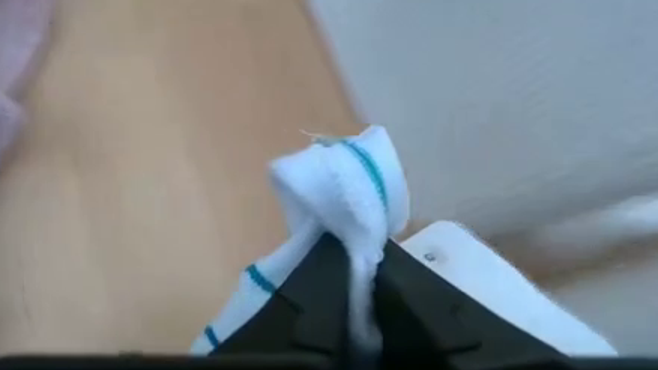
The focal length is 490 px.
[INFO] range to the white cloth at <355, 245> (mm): 93
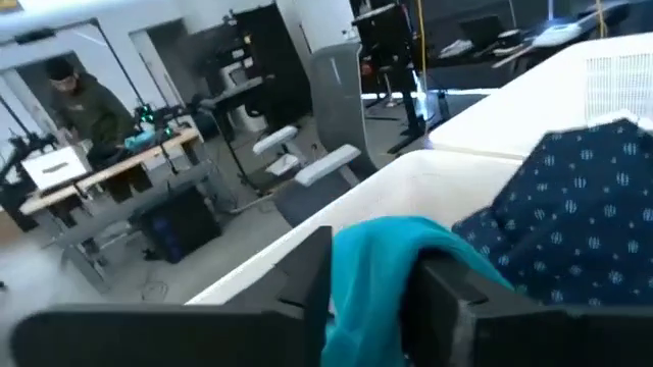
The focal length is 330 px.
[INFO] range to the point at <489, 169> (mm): 339
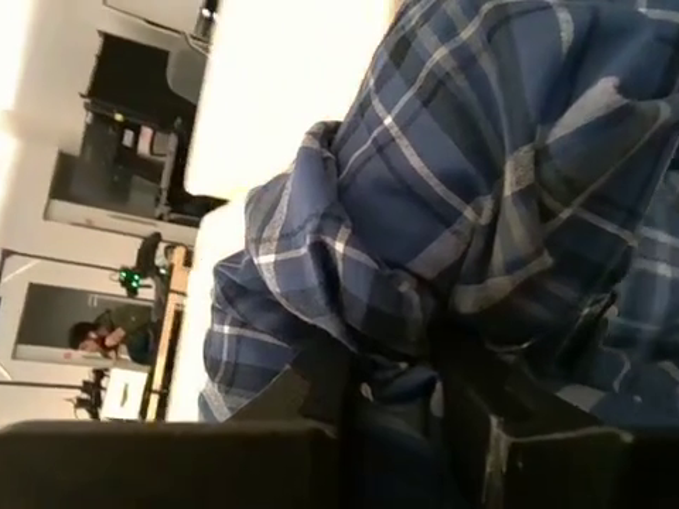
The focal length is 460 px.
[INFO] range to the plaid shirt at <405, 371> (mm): 93
